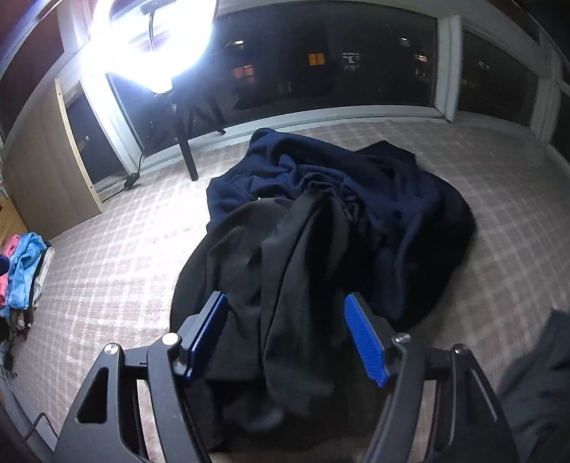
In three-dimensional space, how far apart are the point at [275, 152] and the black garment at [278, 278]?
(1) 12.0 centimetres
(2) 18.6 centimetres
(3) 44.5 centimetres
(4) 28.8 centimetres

2

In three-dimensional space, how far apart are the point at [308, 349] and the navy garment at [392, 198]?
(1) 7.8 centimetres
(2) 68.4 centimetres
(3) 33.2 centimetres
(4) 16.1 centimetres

4

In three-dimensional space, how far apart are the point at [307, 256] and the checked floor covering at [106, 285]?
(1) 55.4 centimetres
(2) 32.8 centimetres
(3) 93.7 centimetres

2

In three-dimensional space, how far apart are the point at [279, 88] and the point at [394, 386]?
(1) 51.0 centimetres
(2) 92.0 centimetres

1

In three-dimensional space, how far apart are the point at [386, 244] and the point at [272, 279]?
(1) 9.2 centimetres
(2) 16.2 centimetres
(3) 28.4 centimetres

1

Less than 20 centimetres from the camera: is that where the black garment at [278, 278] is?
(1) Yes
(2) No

1

